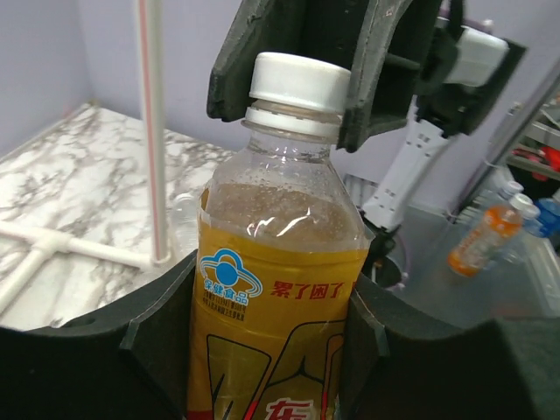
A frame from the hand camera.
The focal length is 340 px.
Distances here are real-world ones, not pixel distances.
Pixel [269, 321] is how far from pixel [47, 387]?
Around 5.5cm.
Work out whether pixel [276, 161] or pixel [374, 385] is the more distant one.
Pixel [276, 161].
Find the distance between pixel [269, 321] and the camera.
Maybe 9.5cm.
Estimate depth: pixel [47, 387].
That's 5.1cm.
